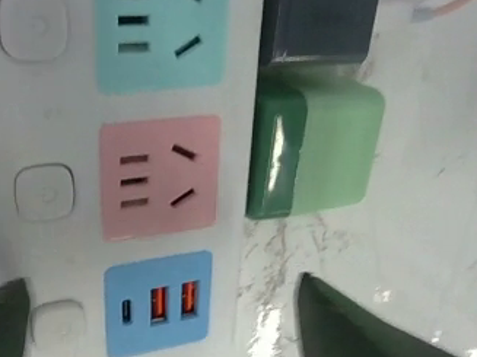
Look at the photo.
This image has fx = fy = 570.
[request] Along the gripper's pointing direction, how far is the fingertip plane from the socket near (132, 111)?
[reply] 3.4 centimeters
